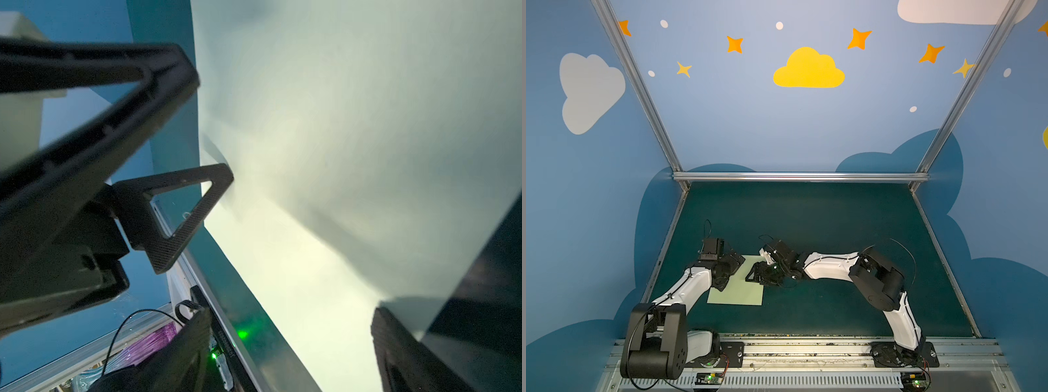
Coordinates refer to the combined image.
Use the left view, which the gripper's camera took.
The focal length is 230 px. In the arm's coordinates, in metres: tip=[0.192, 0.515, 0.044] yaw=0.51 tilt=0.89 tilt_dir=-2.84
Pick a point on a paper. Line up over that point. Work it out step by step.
Paper: at (349, 142)
Spot straight below the gripper: (334, 287)
Offset right in the image ≈ 0.005 m
Offset up in the image ≈ 0.067 m
Image right, in the arm's axes = (cos(yaw), sin(yaw)) = (cos(0.51), sin(0.51)) = (0.873, 0.488)
Image up, in the arm's axes = (-sin(yaw), cos(yaw)) = (-0.488, 0.873)
Move = offset right * image right + offset up * image up = 0.005 * (0.873, 0.488) + 0.067 * (-0.488, 0.873) = (-0.028, 0.061) m
New position = tip + move = (0.192, 0.515) + (-0.028, 0.061) = (0.164, 0.576) m
Length of the move = sqrt((-0.028)^2 + 0.061^2) = 0.067 m
Lined up to begin with (within 0.02 m)? 0.067 >= 0.02, so no
